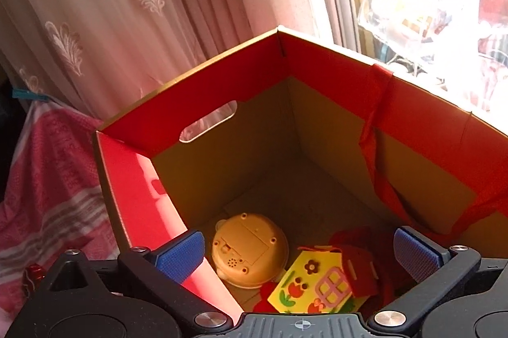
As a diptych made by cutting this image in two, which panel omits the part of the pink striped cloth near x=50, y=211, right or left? right
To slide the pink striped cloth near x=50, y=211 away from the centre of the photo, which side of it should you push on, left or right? right
